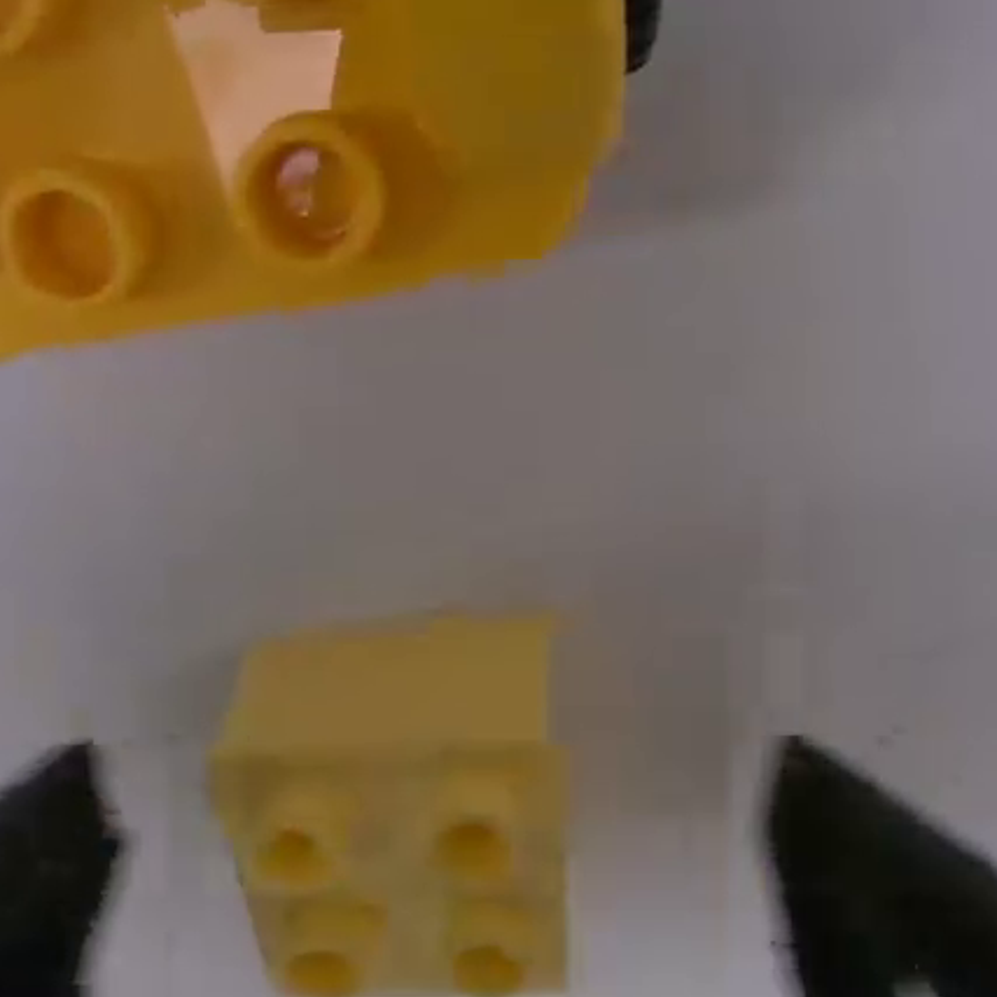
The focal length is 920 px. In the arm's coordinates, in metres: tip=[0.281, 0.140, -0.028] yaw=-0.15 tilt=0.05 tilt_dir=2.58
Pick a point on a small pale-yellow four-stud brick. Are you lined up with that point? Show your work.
Small pale-yellow four-stud brick: at (395, 823)
Spot straight below the gripper: (439, 792)
Error right in the picture ≈ -0.003 m
Error up in the picture ≈ 0.008 m (as if seen from straight overhead; perspective puts the point's pixel below the landing spot)
Picture right, in the arm's axes = (cos(yaw), sin(yaw)) = (cos(-0.15), sin(-0.15)) = (0.989, -0.149)
Picture up, in the arm's axes = (-sin(yaw), cos(yaw)) = (0.149, 0.989)
Move = error right * picture right + error up * picture up = -0.003 * (0.989, -0.149) + 0.008 * (0.149, 0.989) = (-0.002, 0.008) m
Target = tip + move = (0.281, 0.140) + (-0.002, 0.008) = (0.279, 0.148) m
Distance to move = sqrt((-0.002)^2 + 0.008^2) = 0.008 m
Lined up (within 0.02 m)? 0.008 < 0.02, so yes
